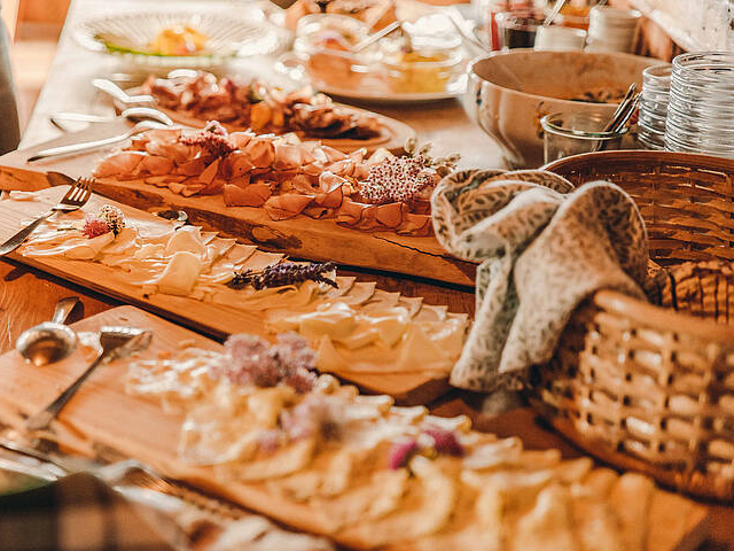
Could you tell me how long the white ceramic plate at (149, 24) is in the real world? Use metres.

Approximately 0.34 m.

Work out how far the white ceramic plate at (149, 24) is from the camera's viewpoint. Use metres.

Approximately 2.04 m.

